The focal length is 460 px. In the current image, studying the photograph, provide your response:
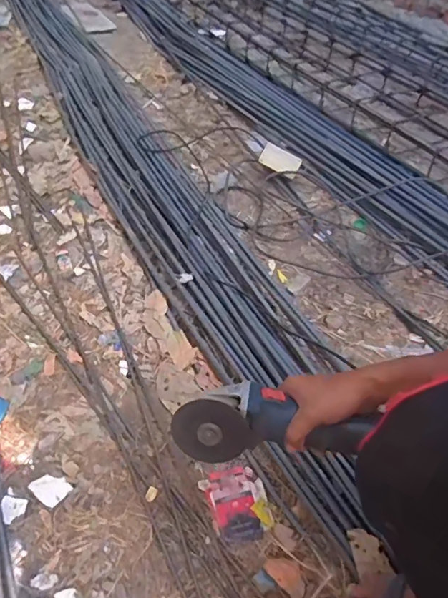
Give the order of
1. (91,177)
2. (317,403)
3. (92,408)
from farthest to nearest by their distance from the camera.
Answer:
(91,177), (92,408), (317,403)

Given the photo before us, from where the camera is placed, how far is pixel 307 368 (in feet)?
2.702

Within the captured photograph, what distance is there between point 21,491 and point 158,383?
0.278 m

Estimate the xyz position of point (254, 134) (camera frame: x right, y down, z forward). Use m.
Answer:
(0.085, -0.464, 1.341)

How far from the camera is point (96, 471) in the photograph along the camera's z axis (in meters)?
0.711

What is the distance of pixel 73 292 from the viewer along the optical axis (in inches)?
38.18

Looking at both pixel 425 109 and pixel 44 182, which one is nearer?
pixel 44 182

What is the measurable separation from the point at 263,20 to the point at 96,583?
1.790 meters

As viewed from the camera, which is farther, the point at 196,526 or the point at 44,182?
the point at 44,182

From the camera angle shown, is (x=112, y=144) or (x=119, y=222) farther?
(x=112, y=144)

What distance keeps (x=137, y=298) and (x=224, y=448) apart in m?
0.502

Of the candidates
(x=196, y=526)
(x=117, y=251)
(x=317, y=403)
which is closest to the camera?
(x=317, y=403)

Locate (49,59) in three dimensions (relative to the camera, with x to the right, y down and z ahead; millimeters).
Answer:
(-596, -811, 1601)

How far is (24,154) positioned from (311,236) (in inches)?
33.15

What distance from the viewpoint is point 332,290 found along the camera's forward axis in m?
0.971

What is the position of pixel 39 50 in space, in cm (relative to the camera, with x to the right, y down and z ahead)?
(-65.0, -86.5, 164.5)

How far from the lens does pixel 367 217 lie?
3.589ft

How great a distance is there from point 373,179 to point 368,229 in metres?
0.161

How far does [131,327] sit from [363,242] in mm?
555

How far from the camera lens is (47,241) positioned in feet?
3.515

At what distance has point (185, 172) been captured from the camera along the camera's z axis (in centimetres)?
123.6

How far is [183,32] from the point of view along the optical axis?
169.8cm

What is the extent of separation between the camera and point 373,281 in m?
0.973
